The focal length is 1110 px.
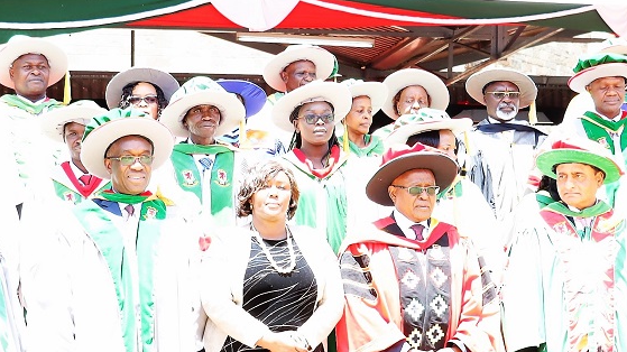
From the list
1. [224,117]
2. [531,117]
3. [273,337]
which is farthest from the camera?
[531,117]

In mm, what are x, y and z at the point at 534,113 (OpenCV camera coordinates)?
(1390, -390, 7017)

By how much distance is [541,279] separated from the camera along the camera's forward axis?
5.08 meters

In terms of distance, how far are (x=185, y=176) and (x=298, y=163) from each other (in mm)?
609

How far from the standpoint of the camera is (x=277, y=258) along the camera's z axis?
4706 millimetres

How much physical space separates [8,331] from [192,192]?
1335mm

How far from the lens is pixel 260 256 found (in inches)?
185

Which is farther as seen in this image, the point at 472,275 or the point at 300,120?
the point at 300,120

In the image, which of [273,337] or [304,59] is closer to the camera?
[273,337]

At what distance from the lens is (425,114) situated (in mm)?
5568

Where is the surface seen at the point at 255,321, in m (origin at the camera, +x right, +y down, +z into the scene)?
(-0.24, 0.60, 4.61)

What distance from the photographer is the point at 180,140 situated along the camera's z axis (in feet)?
18.7

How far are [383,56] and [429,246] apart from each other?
364 inches

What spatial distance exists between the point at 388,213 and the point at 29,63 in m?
2.52

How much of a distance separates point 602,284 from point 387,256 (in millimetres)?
1044

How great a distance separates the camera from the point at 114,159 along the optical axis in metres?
4.81

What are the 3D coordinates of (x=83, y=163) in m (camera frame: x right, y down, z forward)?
(-1.00, -0.05, 4.87)

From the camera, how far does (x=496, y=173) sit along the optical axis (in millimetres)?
6387

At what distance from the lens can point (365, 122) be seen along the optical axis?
6.26 meters

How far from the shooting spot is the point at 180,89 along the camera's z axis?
6.07 metres

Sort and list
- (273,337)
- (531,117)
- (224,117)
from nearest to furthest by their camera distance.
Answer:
1. (273,337)
2. (224,117)
3. (531,117)

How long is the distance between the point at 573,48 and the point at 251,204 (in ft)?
40.3

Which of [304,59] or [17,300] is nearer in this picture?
[17,300]
